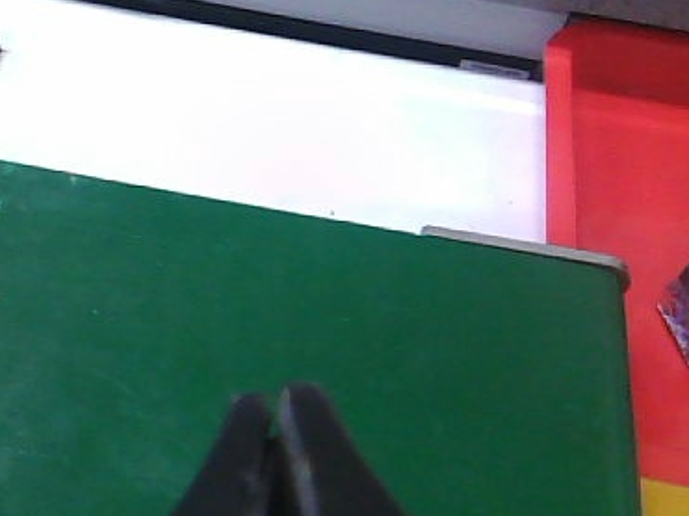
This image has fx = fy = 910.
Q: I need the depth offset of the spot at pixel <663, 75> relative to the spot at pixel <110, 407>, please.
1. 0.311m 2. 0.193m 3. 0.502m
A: 2
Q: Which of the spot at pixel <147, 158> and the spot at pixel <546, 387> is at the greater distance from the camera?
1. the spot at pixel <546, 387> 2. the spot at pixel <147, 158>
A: 2
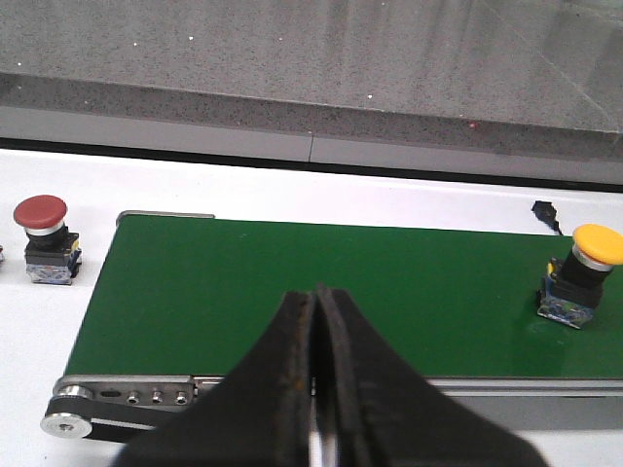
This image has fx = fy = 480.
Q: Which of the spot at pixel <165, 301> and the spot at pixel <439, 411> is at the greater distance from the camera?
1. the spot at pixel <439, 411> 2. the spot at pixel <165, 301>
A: 2
